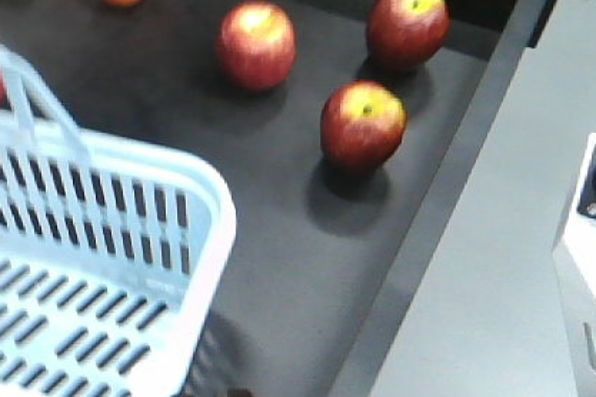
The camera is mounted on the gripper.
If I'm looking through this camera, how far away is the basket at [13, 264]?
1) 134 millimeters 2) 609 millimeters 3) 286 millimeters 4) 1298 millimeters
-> 2) 609 millimeters
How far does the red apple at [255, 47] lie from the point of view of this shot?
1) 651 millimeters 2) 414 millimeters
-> 1) 651 millimeters
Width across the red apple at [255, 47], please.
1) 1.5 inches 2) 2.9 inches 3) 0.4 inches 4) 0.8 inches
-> 2) 2.9 inches
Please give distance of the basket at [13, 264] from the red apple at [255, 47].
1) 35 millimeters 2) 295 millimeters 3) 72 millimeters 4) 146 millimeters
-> 2) 295 millimeters
